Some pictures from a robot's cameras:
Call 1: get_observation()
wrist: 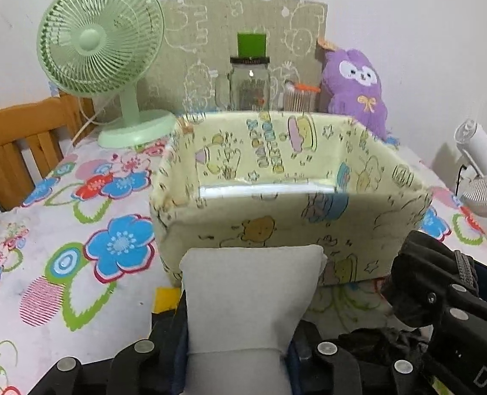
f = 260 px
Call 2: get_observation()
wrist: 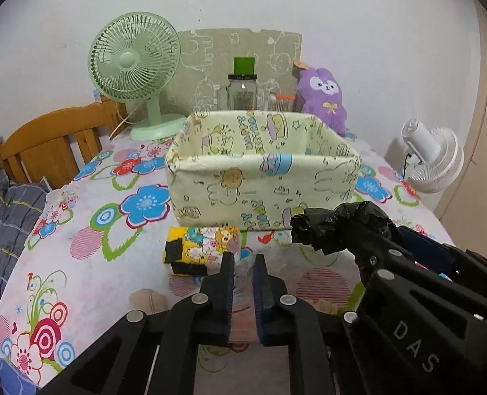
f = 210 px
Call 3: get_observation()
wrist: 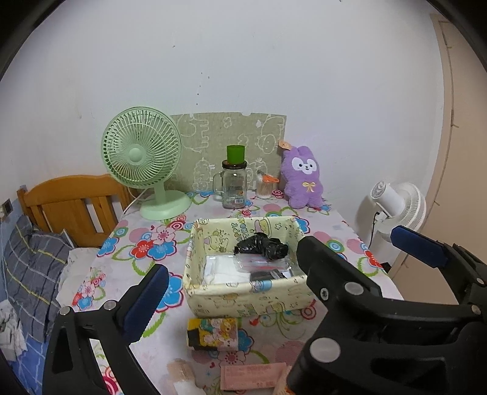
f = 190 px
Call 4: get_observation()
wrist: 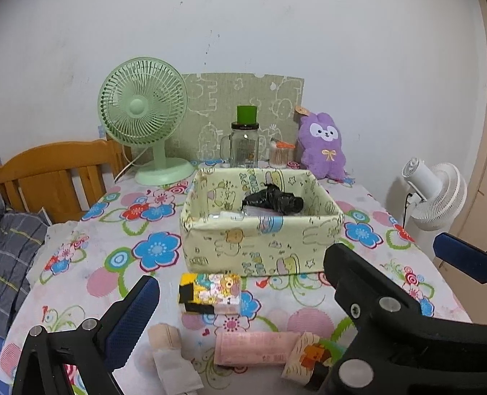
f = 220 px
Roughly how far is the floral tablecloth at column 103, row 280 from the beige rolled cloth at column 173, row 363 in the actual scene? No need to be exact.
approximately 176 millimeters
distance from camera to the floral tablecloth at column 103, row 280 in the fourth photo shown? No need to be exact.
approximately 264 millimeters
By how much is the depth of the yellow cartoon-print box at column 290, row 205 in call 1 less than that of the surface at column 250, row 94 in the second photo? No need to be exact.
320 millimeters
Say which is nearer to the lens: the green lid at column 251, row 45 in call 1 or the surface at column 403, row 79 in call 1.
the green lid at column 251, row 45 in call 1
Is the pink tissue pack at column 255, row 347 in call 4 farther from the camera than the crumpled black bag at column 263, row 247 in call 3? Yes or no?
no
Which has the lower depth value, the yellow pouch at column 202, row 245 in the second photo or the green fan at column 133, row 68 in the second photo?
the yellow pouch
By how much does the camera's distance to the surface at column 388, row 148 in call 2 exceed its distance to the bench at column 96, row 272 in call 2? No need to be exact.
approximately 534 millimeters
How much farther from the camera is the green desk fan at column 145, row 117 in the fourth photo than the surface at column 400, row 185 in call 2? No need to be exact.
91 millimeters
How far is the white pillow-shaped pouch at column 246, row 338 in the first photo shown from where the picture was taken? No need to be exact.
approximately 79 millimeters
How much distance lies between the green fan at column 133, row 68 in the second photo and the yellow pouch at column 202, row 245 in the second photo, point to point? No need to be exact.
approximately 380 millimeters
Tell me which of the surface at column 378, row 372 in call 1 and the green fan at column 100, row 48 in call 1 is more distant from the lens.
the green fan at column 100, row 48 in call 1
